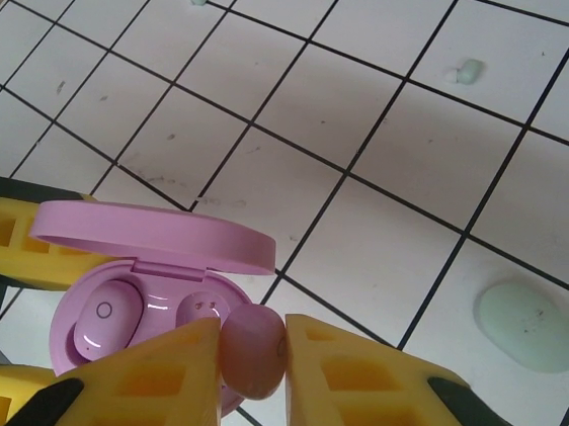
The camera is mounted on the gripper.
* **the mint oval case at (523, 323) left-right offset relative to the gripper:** right 17 cm
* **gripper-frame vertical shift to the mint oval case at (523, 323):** down 11 cm
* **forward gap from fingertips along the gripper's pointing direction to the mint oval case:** 12 cm
